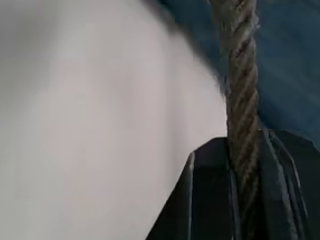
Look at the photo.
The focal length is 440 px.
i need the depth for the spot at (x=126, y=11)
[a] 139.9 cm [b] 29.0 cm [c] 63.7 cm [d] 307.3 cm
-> b
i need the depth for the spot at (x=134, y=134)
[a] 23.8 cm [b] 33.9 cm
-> a
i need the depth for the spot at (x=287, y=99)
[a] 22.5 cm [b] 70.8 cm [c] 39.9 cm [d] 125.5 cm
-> a
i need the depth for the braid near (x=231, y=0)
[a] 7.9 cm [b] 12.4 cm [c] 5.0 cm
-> a
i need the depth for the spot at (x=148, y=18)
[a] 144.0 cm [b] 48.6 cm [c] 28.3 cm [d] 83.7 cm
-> c
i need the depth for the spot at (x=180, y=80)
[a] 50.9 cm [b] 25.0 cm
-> b
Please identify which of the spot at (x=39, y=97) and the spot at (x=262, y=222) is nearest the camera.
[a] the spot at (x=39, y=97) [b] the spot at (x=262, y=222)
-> b
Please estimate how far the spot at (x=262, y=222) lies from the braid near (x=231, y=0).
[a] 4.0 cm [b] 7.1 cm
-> a
